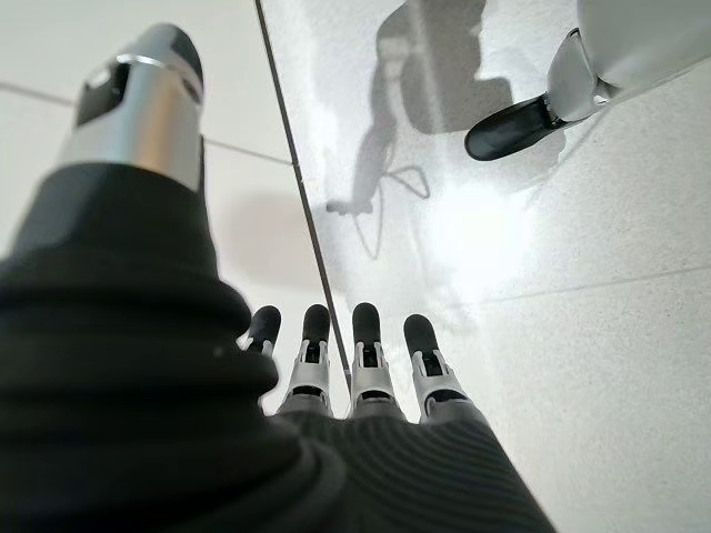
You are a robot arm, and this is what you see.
[request] Tell me how far into the scene the point at (683,262) sits, measured from the camera. A rough figure will do.
[reply] 52cm
[request] Tell me how far into the scene the point at (394,74) sits, measured from the camera. A rough figure will do.
[reply] 55cm
[request] Tell me how far into the scene the point at (689,122) sits, measured from the camera. A rough figure will do.
[reply] 50cm
[request] Tell me how far into the scene the point at (364,191) sits, measured from the camera. A rough figure will do.
[reply] 58cm
[request] Tell me how far into the scene the point at (522,378) sits, measured from the camera. A rough figure will do.
[reply] 55cm
